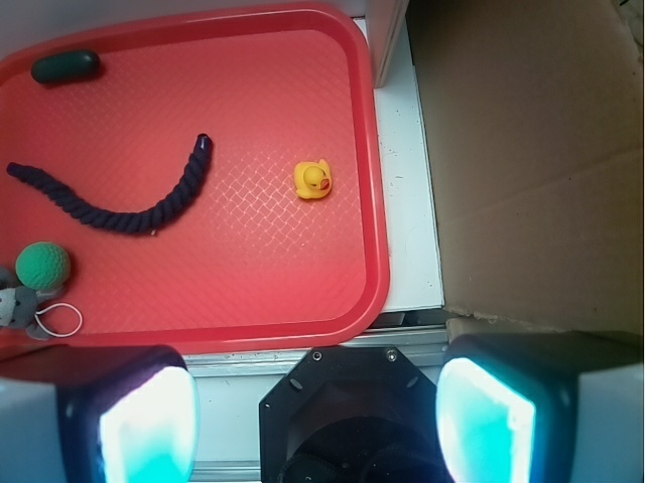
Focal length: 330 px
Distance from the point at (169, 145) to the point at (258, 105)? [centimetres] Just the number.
9.4
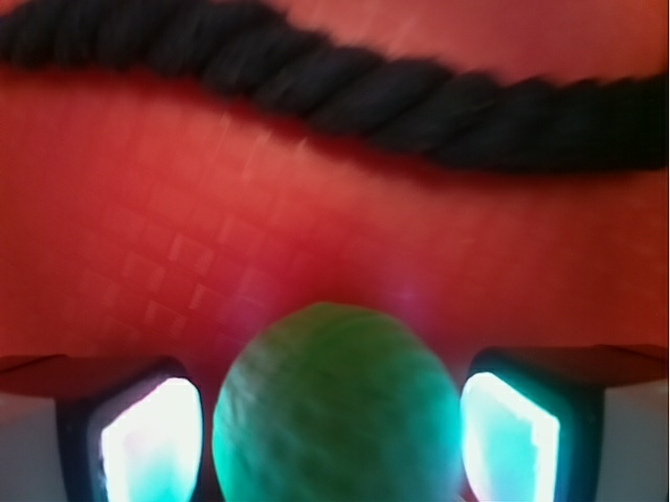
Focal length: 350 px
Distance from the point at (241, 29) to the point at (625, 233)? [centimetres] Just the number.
11.0
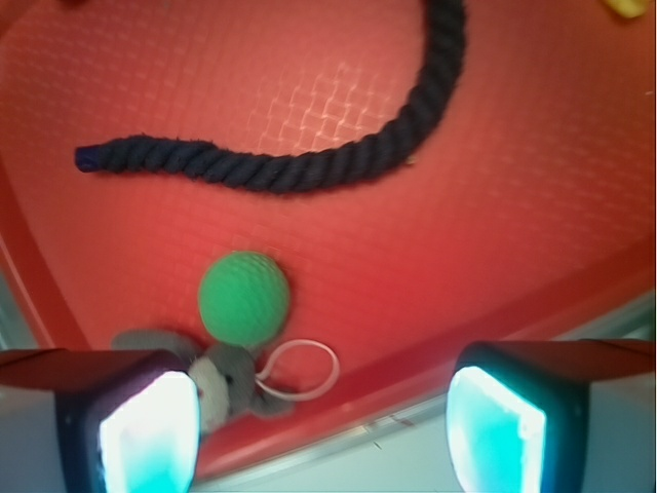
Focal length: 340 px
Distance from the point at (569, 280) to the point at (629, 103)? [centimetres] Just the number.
9.7
